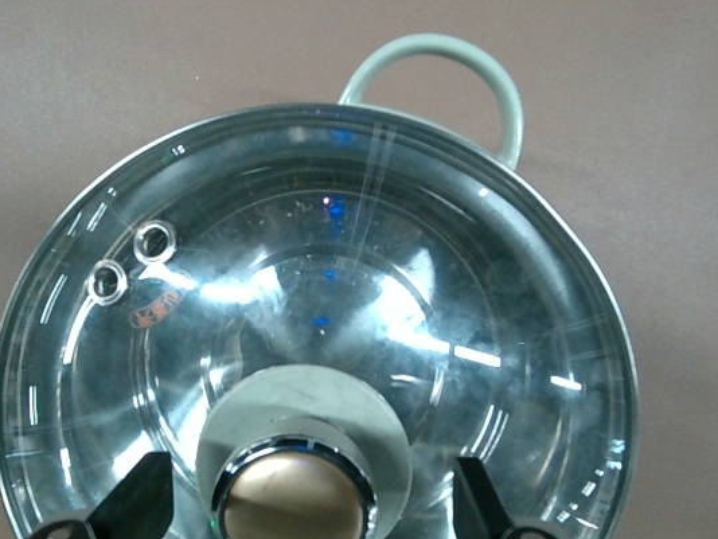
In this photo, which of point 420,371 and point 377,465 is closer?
point 377,465

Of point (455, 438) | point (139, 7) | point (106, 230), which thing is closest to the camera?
point (106, 230)

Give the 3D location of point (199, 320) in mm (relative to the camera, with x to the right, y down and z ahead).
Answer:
(-74, 24, 239)

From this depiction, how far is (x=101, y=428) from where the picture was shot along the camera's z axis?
0.21 metres

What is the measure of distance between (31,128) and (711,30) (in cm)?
40.8

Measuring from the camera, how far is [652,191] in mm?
323

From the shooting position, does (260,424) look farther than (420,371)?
No

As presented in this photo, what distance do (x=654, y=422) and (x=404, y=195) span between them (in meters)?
0.25

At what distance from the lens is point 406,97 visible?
1.032 feet

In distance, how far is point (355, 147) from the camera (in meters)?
0.20

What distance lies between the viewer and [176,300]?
0.739 feet

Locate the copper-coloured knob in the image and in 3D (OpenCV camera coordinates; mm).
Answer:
[295, 514], at (-17, 64, 133)

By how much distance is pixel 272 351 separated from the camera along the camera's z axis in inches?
10.58

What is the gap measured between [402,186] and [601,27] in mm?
196

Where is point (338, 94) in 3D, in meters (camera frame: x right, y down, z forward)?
(-0.013, -0.104, 0.313)

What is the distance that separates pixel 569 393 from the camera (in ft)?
0.69

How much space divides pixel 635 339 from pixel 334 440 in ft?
0.86

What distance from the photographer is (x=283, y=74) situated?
311 mm
